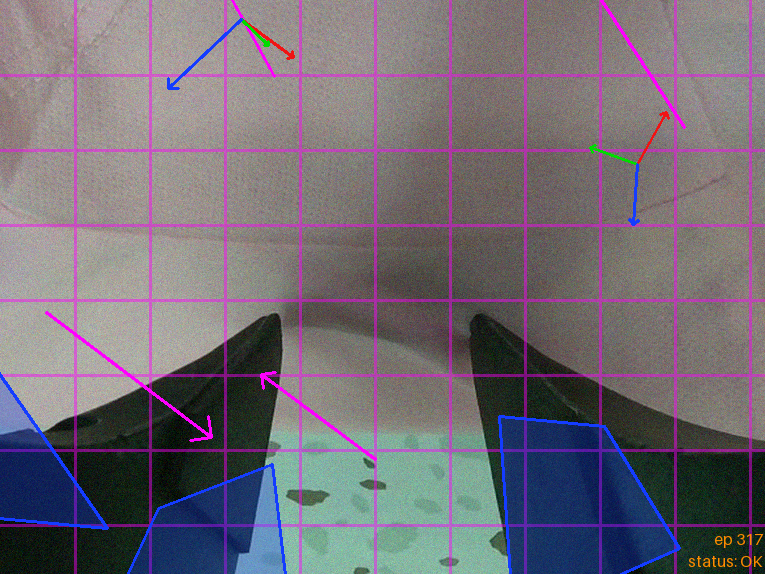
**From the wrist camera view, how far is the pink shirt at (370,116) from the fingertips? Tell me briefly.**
About 6 centimeters.

